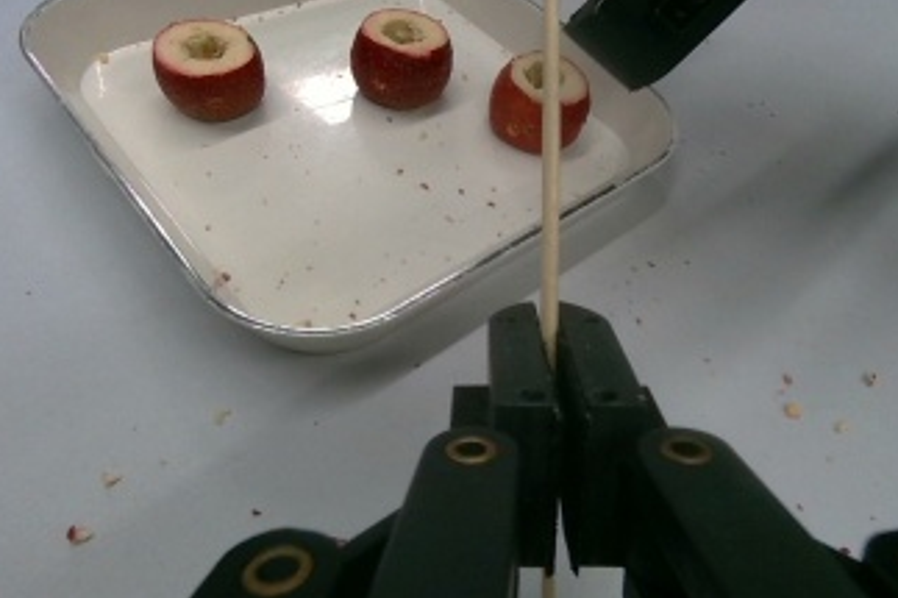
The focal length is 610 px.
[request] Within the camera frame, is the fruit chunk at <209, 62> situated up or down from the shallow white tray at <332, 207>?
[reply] Up
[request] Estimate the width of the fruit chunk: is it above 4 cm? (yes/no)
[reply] No
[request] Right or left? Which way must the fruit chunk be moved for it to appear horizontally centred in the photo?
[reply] Right
